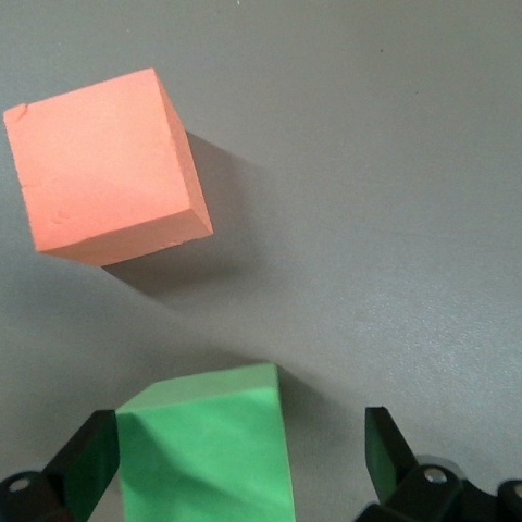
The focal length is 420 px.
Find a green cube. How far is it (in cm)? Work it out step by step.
Position in the image: (203, 452)
Edges: (120, 462), (286, 442)
Apparent size = sqrt((286 - 120)^2 + (462 - 442)^2) = 167 px
True size: about 5.8 cm
Depth = focal length * true size / apparent size = 420 * 5.8 / 167 = 14.6 cm
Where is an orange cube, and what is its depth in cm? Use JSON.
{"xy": [103, 166], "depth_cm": 16.1}
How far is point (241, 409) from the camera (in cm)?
14.6
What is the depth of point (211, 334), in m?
0.21
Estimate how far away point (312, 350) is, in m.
0.21
